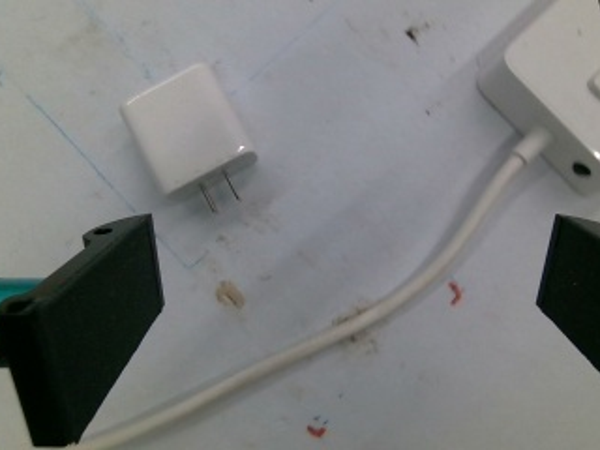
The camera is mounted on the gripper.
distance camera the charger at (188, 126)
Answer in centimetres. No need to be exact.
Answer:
Approximately 19 cm.
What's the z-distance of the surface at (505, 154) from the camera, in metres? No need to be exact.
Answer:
Approximately 0.21 m.
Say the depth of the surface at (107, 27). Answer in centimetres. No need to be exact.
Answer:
Approximately 22 cm.
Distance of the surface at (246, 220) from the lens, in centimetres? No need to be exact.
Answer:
Approximately 21 cm.
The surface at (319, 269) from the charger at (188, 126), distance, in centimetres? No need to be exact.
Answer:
Approximately 9 cm.
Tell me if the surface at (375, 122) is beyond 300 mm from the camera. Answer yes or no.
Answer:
No.
